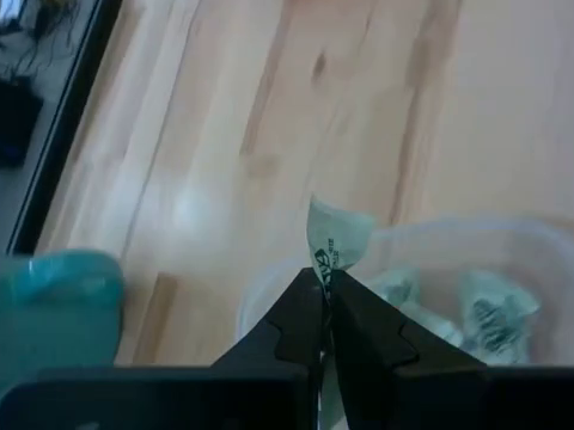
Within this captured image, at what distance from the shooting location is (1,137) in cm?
211.5

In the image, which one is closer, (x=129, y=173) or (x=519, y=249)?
(x=519, y=249)

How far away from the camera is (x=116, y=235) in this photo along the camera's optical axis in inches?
12.72

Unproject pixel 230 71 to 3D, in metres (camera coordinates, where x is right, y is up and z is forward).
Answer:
(-0.045, 0.113, 0.304)

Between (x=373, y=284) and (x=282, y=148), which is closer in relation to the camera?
(x=373, y=284)

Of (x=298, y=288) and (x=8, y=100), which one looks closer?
(x=298, y=288)

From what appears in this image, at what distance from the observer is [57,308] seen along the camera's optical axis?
247mm

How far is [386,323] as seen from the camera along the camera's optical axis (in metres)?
0.07

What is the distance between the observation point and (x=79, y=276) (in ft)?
0.79

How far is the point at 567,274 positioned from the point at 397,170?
0.09 m

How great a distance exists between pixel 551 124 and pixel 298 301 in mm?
168

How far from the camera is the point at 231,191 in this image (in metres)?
0.27

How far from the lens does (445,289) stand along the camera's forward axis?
0.18 metres

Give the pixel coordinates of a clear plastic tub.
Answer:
(507,249)

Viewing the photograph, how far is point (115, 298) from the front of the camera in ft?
0.89

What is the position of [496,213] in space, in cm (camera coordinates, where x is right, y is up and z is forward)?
(10.0, 0.1, 18.3)

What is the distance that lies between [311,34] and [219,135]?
0.10 meters

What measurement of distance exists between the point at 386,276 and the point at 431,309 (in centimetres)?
2.6
